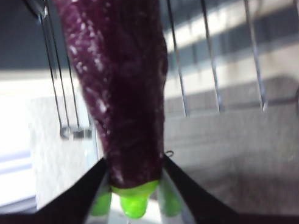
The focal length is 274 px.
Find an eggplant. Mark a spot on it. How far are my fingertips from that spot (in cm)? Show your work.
Where the fingertips would meet: at (136, 160), depth ≈ 13.4 cm
Eggplant: at (114, 84), depth ≈ 9.2 cm
Forward = object depth - fingertip depth = 9.2 - 13.4 = -4.2 cm
Right of the fingertips ≈ -0.8 cm
Down from the fingertips ≈ -3.4 cm
Total distance = sqrt(forward^2 + right^2 + down^2) = sqrt((-4.2)^2 + (-0.8)^2 + (-3.4)^2) = 5.5 cm
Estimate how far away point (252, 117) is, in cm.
21.0
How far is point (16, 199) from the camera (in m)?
1.189
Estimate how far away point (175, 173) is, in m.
0.107
